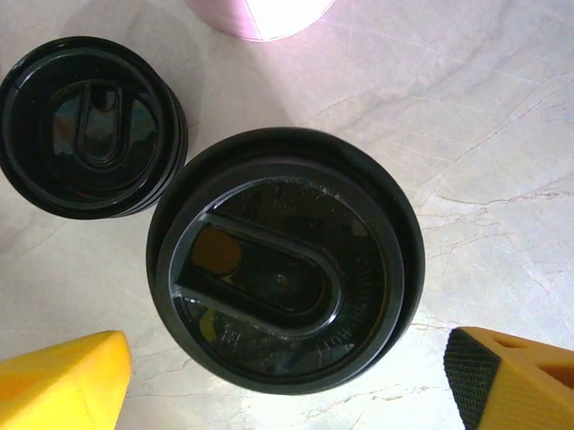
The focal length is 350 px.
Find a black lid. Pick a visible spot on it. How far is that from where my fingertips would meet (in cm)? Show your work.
Where the fingertips would meet: at (288, 348), depth: about 9.3 cm
Black lid: at (94, 129), depth: about 18.8 cm
Forward = object depth - fingertip depth = 18.8 - 9.3 = 9.5 cm
Right of the fingertips: about -10.3 cm
Down from the fingertips: about -8.2 cm
Straight-line distance = sqrt(forward^2 + right^2 + down^2) = sqrt(9.5^2 + (-10.3)^2 + (-8.2)^2) = 16.2 cm
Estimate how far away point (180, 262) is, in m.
0.11
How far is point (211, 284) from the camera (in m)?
0.11
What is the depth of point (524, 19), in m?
0.19
